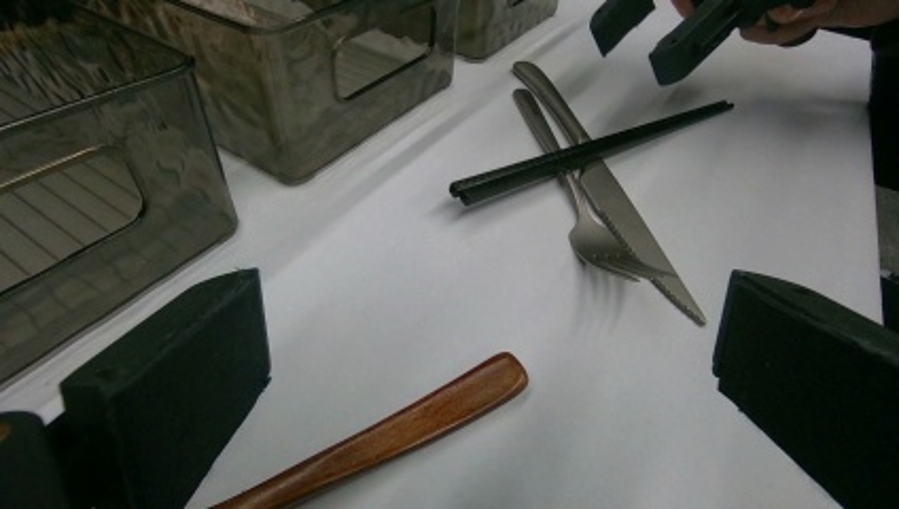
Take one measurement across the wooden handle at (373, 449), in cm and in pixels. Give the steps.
True size ≈ 1.1 cm
Edges: (364, 432), (381, 464)
Apparent size = √((381 - 364)² + (464 - 432)²) = 36 px
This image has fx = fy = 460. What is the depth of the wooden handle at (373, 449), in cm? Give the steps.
Depth = focal length × true size / apparent size = 460 × 1.1 / 36 = 14.1 cm
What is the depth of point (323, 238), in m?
0.21
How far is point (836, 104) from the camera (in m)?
0.34
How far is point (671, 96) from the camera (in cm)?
32.7
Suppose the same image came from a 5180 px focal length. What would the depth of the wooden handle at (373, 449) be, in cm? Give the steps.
Depth = focal length × true size / apparent size = 5180 × 1.1 / 36 = 158.3 cm
